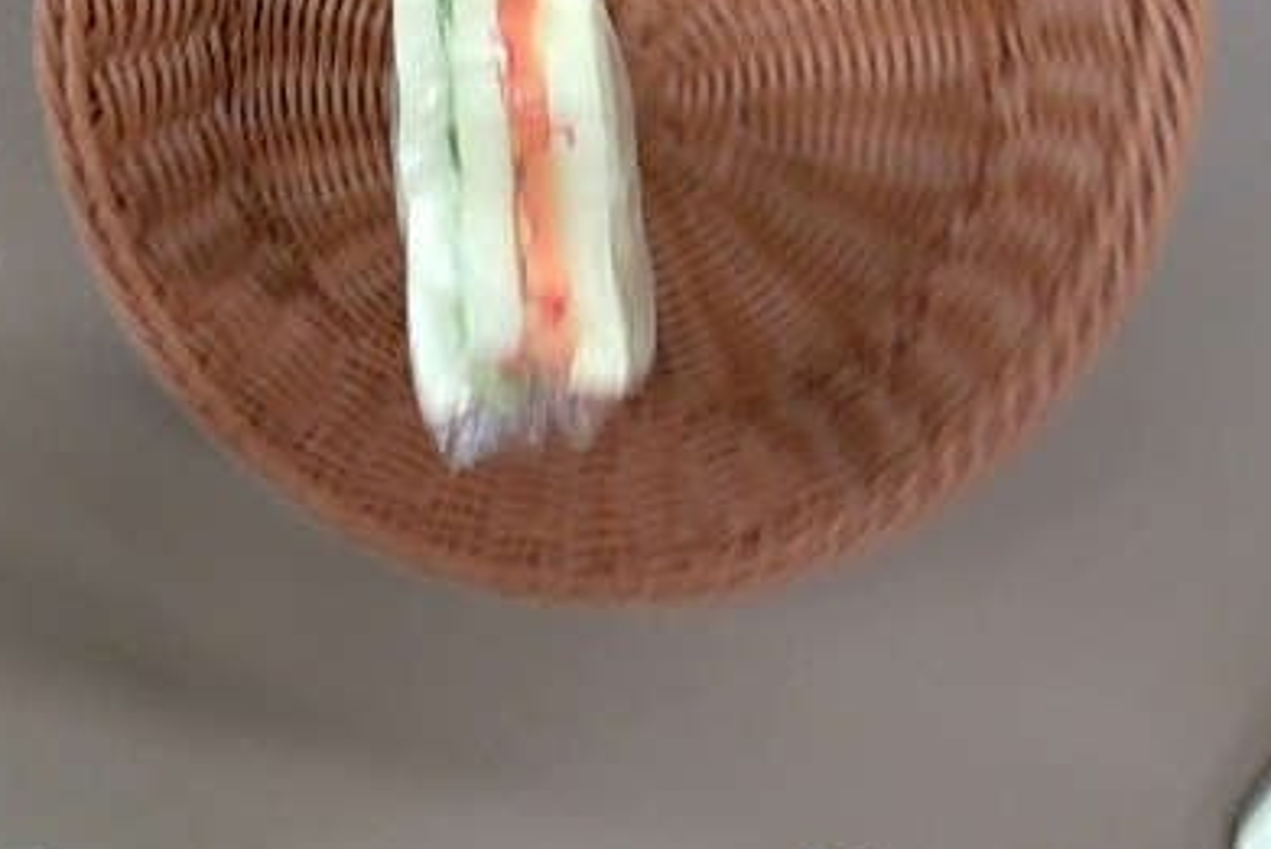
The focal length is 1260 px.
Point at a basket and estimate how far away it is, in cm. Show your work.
Position in the image: (918, 161)
Endpoints: (53, 136), (1191, 136)
Size in the image = 1191 - 53 = 1138 px
True size ≈ 29.2 cm
Distance = focal length · true size / size in the image = 1260 · 29.2 / 1138 = 32.3 cm
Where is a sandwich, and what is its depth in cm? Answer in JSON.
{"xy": [521, 128], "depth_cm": 28.8}
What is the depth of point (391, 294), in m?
0.390
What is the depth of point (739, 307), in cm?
38.0
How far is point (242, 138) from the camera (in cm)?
37.7
